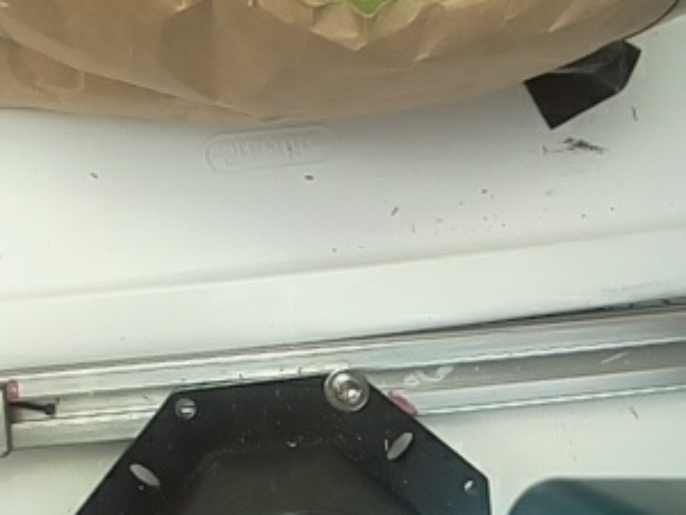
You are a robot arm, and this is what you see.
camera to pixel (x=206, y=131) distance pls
273 millimetres
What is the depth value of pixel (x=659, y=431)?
294 millimetres
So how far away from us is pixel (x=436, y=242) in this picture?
284 millimetres
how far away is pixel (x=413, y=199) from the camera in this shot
284 millimetres
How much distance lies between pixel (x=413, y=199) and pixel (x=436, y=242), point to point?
18 millimetres
